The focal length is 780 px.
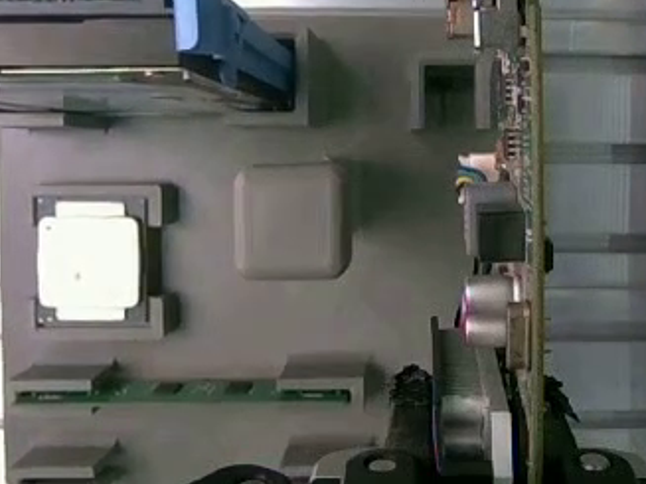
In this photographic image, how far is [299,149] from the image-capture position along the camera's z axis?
339 mm

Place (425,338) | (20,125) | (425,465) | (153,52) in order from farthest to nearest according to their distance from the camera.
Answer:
(425,338) → (20,125) → (153,52) → (425,465)

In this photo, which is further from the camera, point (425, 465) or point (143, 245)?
point (143, 245)

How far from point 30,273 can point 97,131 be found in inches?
2.64

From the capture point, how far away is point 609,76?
322 mm

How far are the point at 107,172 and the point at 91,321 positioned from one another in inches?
2.46

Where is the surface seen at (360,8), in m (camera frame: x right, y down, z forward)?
(0.016, -0.102, 0.335)

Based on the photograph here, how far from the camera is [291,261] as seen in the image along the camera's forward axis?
202 millimetres

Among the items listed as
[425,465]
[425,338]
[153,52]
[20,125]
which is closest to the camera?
[425,465]

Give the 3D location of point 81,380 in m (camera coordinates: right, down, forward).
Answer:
(-0.096, 0.055, 0.338)

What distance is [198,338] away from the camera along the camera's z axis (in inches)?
13.91

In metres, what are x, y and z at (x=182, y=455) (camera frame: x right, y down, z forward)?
(-0.059, 0.091, 0.358)

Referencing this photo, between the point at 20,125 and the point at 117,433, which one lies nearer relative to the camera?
the point at 20,125

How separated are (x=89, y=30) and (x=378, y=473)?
0.133m

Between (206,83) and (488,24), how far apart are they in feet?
0.361

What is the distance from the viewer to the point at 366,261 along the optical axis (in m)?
0.342

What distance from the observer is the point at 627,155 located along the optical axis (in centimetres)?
32.5

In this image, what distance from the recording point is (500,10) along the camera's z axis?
118 millimetres

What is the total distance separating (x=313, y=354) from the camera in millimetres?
349

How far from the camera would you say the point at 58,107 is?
0.304 m

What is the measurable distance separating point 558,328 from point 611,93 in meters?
0.107

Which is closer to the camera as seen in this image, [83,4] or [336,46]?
[83,4]

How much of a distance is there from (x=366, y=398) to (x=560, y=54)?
6.77 inches
